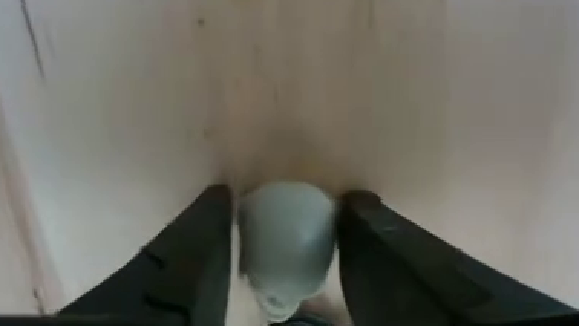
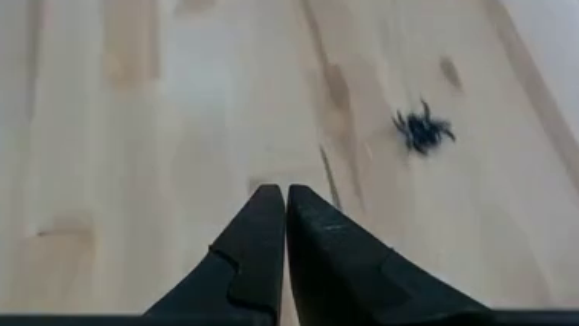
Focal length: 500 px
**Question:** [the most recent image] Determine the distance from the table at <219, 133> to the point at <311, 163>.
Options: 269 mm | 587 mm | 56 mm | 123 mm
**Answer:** 56 mm

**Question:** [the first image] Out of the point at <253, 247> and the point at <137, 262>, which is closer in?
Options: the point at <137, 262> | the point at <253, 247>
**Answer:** the point at <137, 262>

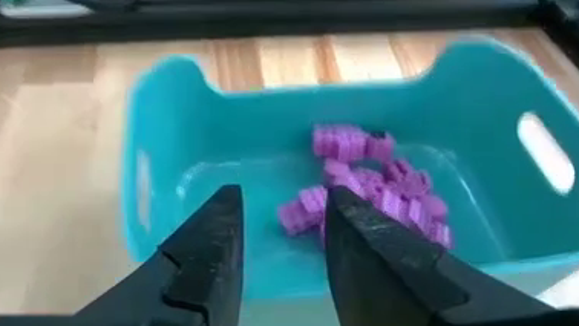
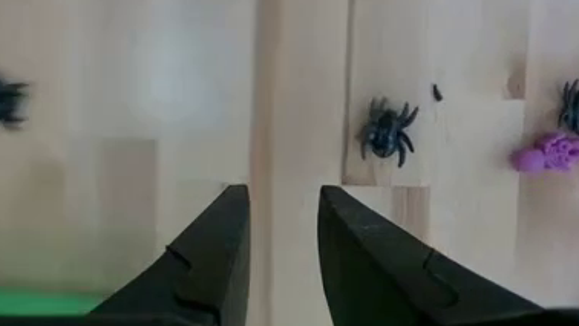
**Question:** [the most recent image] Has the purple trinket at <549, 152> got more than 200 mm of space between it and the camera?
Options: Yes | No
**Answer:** Yes

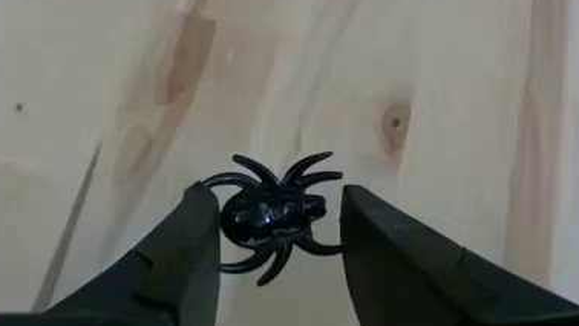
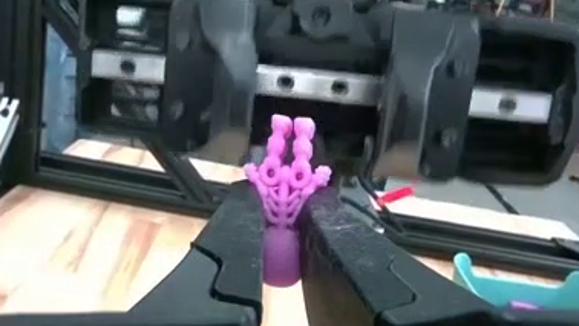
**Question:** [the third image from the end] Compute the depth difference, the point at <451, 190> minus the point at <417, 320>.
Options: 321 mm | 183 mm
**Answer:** 183 mm

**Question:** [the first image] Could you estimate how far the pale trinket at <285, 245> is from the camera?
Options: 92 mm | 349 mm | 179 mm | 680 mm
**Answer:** 92 mm

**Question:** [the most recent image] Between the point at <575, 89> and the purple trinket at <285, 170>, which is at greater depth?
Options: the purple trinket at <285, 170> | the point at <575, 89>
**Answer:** the point at <575, 89>

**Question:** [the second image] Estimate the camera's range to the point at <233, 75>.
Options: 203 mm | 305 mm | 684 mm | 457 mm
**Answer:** 305 mm

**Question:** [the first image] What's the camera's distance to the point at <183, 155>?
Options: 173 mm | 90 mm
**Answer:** 90 mm

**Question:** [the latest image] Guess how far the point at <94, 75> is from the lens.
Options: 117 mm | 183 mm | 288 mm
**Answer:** 183 mm

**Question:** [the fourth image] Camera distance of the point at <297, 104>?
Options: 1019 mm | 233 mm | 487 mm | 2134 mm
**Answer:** 233 mm

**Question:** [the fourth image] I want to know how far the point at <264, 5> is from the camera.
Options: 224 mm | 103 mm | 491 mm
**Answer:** 224 mm

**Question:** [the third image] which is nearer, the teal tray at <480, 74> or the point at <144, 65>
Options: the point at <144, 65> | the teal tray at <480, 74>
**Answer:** the teal tray at <480, 74>

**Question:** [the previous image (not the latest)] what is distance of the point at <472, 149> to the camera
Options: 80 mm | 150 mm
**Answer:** 150 mm

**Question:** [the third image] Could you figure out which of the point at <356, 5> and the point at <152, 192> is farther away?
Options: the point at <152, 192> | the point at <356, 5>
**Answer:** the point at <356, 5>

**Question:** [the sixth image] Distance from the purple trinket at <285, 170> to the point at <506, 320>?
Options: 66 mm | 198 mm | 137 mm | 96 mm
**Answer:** 66 mm

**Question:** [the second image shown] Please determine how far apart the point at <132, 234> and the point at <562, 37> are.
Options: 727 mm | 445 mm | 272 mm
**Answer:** 272 mm

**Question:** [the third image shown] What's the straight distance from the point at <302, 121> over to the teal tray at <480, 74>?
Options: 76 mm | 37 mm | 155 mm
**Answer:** 76 mm

